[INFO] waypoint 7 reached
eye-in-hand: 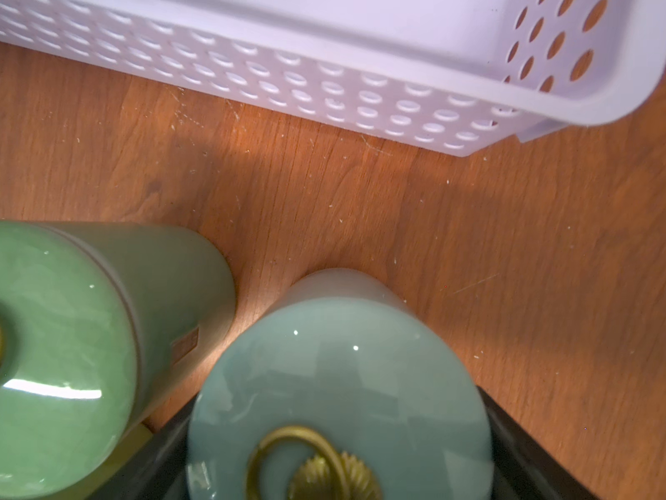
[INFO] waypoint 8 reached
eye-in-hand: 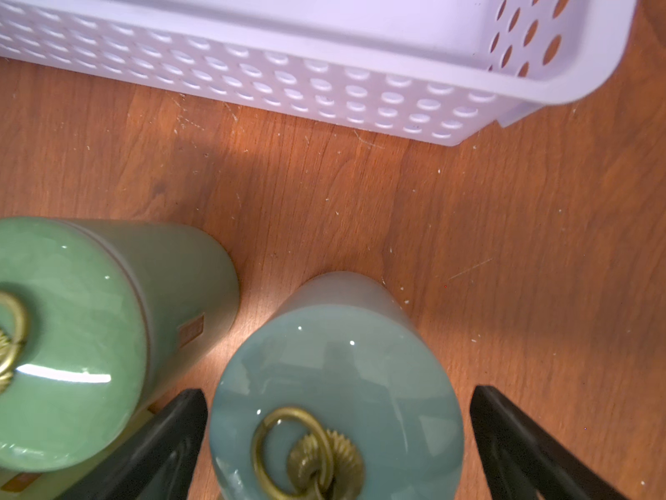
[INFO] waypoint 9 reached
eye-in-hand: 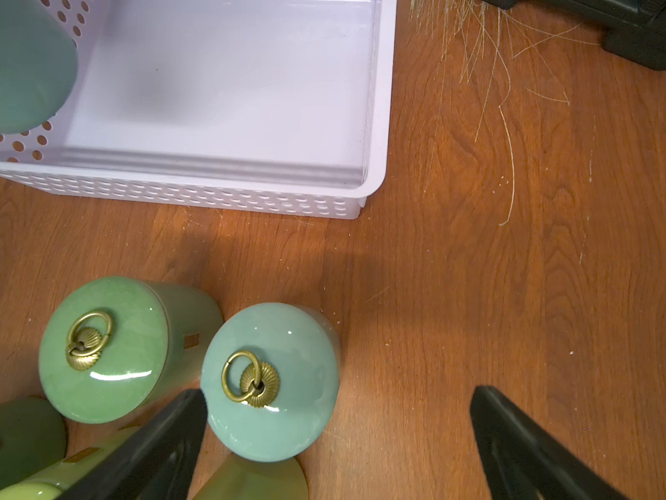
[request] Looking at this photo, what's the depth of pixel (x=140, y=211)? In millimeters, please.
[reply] 276 mm
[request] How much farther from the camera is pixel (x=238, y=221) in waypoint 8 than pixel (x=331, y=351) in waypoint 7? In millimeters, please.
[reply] 101 mm
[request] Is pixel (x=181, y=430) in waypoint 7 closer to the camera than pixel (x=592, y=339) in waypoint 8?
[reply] Yes
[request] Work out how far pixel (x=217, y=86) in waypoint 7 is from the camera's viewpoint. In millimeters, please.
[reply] 139 mm
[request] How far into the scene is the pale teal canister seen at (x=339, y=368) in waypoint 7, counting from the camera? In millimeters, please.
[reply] 67 mm
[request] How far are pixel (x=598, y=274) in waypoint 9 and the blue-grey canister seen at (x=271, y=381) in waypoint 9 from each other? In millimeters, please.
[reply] 278 mm
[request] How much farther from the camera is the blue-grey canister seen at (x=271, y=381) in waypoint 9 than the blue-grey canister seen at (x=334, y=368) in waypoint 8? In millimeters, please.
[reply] 71 mm
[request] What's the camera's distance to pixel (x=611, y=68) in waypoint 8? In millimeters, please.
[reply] 75 mm
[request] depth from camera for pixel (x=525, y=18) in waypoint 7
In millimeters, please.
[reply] 124 mm
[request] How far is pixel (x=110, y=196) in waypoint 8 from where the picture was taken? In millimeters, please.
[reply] 173 mm
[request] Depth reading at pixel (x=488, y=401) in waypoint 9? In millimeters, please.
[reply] 88 mm
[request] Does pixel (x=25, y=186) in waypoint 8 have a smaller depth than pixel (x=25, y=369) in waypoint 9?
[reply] Yes
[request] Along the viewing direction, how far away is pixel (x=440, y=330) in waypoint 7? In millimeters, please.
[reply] 159 mm
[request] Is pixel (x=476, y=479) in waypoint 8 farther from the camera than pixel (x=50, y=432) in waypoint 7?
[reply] Yes
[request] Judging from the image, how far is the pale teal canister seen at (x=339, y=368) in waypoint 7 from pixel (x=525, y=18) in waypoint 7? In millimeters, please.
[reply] 162 mm
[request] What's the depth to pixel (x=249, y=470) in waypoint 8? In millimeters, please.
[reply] 82 mm
